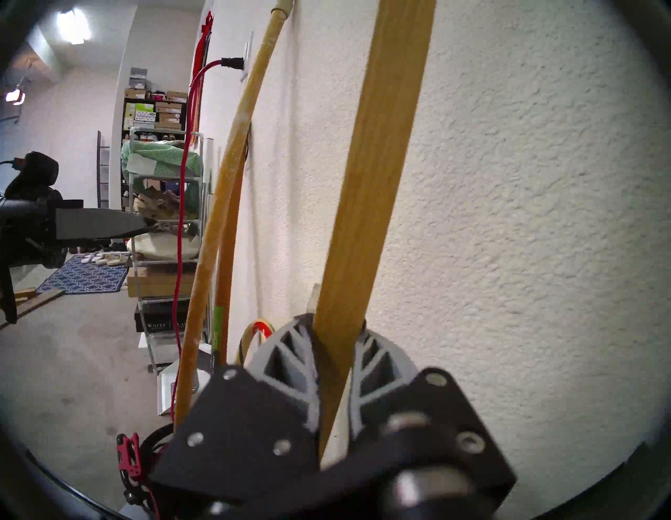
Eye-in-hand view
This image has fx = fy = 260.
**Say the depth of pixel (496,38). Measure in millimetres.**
approximately 129 millimeters

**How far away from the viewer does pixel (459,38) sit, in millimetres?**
approximately 150 millimeters

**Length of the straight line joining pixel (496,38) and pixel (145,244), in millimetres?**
approximately 1258 millimeters

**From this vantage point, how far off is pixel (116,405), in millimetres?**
approximately 861 millimeters

